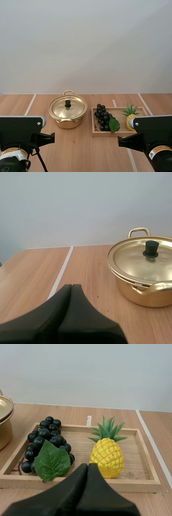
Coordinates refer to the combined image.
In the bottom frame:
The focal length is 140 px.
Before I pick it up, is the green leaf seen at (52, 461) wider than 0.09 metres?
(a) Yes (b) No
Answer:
(b)
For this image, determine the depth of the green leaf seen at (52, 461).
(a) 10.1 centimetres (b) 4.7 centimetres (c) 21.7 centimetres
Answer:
(c)
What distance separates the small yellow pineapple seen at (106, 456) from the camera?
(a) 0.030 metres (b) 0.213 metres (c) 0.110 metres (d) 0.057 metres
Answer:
(b)
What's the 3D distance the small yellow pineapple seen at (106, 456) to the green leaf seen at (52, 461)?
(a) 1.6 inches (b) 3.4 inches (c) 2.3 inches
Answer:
(b)
